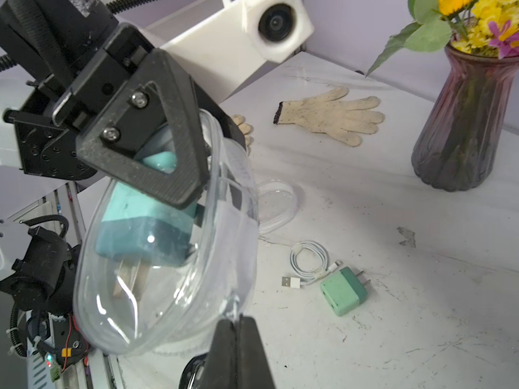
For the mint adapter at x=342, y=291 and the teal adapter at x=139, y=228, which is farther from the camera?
mint adapter

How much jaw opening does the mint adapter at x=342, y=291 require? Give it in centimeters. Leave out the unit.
5.0

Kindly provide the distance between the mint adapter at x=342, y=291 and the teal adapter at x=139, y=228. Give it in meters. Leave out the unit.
0.332

